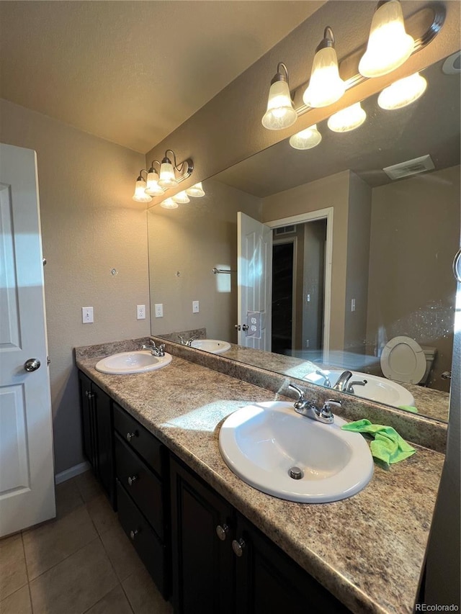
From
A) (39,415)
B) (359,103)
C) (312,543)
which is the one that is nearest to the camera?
(312,543)

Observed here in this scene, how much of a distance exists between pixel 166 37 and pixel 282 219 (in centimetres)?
93

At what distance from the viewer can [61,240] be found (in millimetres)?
1703

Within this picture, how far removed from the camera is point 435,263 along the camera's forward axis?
0.87 meters

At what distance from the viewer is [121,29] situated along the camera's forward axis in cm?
109

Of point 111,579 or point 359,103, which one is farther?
point 111,579

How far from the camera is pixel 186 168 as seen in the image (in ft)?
5.63

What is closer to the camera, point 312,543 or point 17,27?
point 312,543

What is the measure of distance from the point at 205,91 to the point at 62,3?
66 centimetres

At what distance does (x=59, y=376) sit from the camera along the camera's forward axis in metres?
1.75

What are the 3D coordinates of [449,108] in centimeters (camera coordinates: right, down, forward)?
(68, -62, 80)

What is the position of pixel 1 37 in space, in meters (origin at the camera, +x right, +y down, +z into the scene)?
(-1.00, -1.18, 1.13)

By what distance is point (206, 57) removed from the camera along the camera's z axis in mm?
1217

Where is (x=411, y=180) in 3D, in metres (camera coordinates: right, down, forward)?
(0.66, -0.46, 0.94)

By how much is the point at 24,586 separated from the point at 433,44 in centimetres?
259

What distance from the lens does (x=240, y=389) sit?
1287 mm

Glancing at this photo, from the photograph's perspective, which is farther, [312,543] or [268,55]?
[268,55]

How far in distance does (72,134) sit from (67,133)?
0.10 feet

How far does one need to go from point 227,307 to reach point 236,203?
64 centimetres

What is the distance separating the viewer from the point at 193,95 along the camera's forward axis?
145 centimetres

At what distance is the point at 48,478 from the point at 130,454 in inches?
27.6

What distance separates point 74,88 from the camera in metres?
1.41

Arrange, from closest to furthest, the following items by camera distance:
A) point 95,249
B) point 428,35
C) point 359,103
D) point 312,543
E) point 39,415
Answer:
point 312,543
point 428,35
point 359,103
point 39,415
point 95,249
